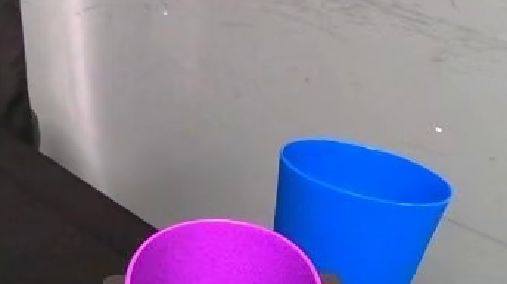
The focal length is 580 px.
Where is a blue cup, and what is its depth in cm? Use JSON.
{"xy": [361, 208], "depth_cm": 20.4}
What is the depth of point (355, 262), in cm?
21.3
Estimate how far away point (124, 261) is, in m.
0.444
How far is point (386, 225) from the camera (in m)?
0.205
